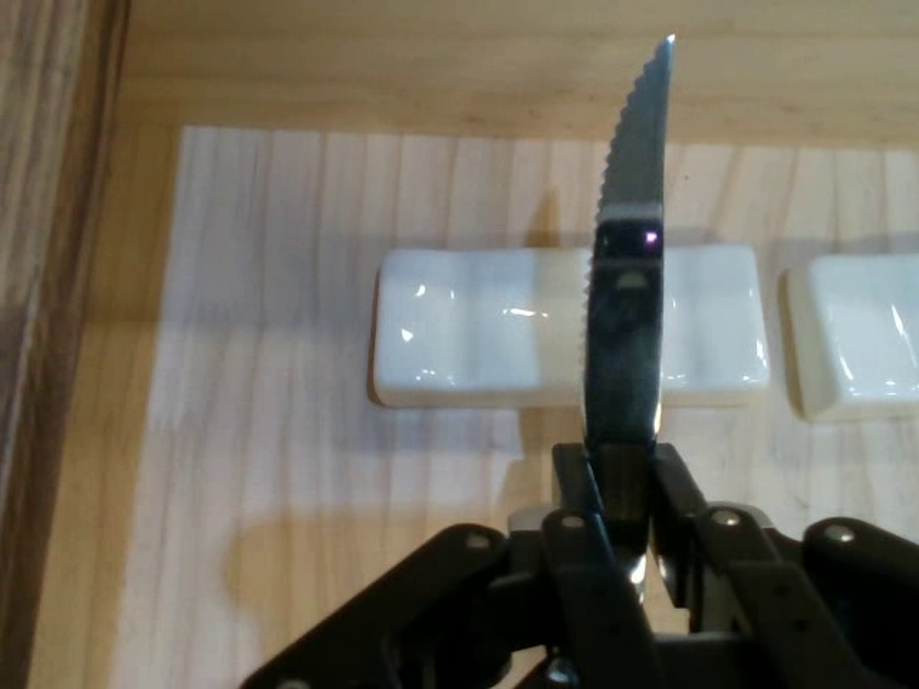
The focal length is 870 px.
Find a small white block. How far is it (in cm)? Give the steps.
Position in the image: (853, 305)
Edges: (853, 256), (853, 418)
Size in pixels = 418 − 256 = 162 px
Physical size ≈ 4.4 cm
Distance = focal length × physical size / size in pixels = 870 × 4.4 / 162 = 23.6 cm
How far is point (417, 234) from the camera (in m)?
0.26
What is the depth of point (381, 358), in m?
0.23
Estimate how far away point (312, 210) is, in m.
0.26
